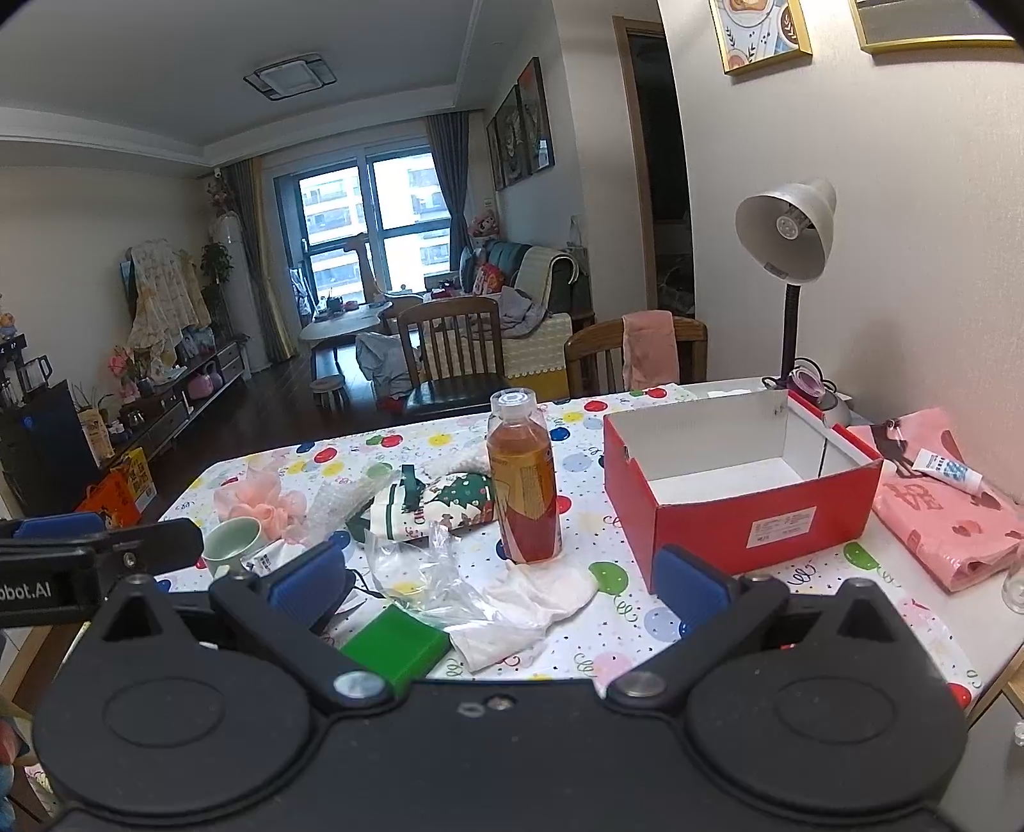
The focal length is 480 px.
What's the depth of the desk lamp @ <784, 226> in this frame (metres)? That's 0.499 metres.
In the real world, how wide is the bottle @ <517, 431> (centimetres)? 6.0 centimetres wide.
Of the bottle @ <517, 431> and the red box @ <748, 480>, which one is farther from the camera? The red box lies farther out.
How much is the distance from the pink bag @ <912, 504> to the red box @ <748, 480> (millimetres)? Straight line: 231 millimetres.
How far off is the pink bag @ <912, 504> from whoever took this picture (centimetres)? The pink bag @ <912, 504> sits about 41.6 centimetres away.
